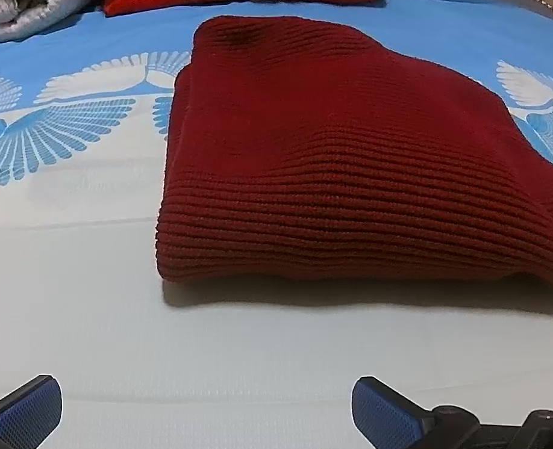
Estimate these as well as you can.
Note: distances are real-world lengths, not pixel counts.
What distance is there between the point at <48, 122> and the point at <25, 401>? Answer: It comes to 41.0 cm.
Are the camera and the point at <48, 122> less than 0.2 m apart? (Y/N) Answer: N.
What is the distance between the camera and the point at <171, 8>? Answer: Its depth is about 77.8 cm.
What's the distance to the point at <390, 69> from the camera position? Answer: About 31.6 cm.
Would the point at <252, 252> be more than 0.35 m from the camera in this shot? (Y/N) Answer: N.
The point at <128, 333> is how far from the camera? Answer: The depth is 24.3 cm.
